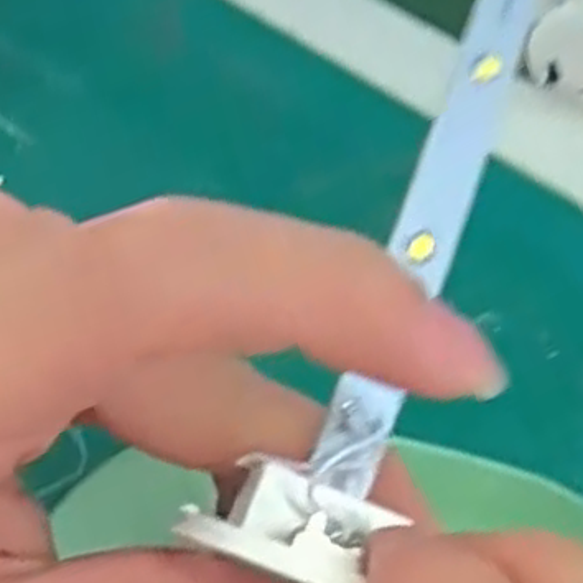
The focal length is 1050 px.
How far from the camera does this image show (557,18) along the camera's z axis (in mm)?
358

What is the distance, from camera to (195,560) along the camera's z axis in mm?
155

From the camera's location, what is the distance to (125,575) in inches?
6.04

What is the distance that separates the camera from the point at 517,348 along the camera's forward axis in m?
0.289

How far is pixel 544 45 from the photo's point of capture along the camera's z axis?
1.187 feet

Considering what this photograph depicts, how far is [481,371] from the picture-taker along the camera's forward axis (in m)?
0.125
